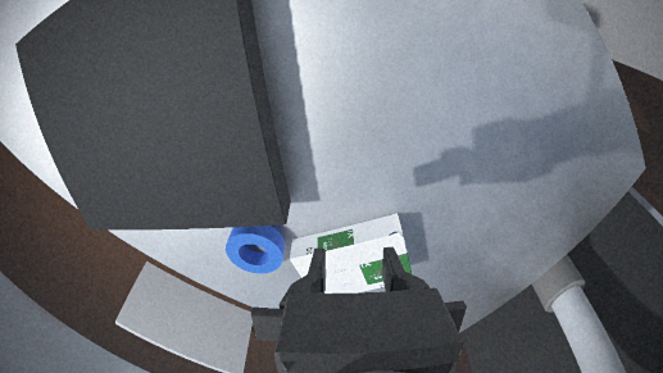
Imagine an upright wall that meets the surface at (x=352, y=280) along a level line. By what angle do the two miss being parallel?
90 deg
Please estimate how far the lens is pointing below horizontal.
56 deg
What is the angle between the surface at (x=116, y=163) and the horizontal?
0 deg
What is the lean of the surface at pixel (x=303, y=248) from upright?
0 deg
